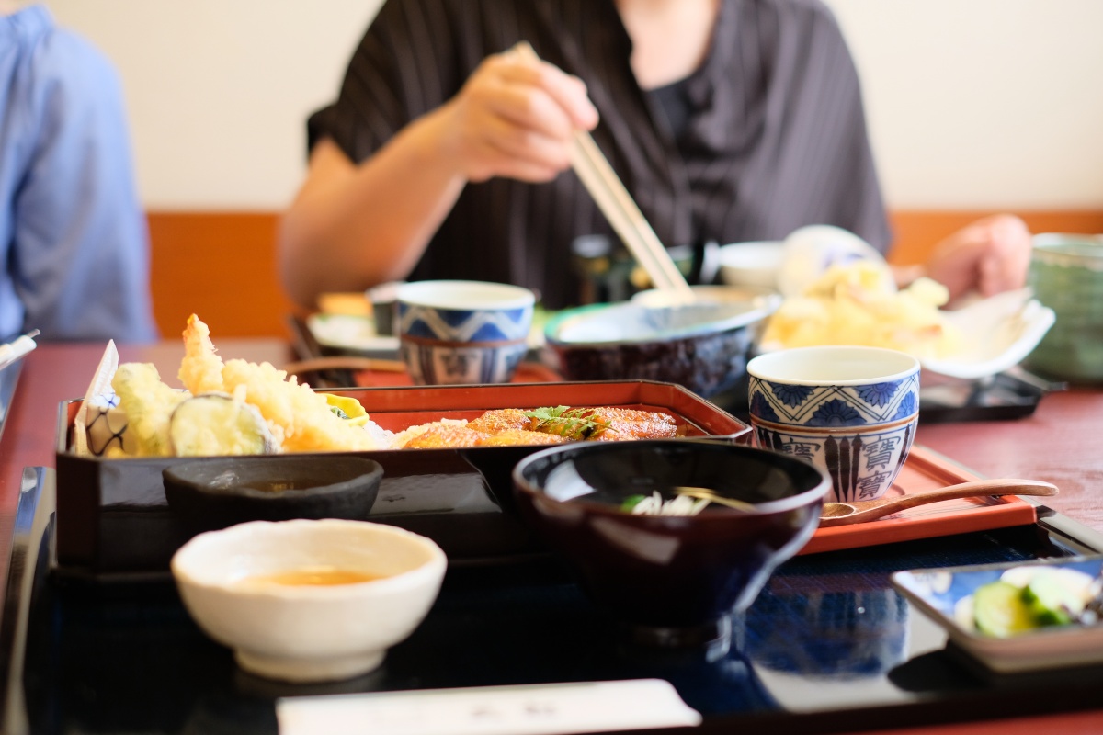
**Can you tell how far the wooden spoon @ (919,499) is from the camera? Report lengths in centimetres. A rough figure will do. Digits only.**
73

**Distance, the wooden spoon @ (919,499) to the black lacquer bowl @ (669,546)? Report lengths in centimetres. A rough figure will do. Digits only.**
18

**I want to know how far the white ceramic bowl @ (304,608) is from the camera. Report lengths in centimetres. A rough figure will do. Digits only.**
57

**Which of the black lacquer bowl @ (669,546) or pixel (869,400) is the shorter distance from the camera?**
black lacquer bowl @ (669,546)

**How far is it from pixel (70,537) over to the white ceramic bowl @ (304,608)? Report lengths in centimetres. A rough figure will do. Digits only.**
13

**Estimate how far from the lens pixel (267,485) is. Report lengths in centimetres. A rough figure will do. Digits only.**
65

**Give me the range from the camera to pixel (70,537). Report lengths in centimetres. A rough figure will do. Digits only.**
64

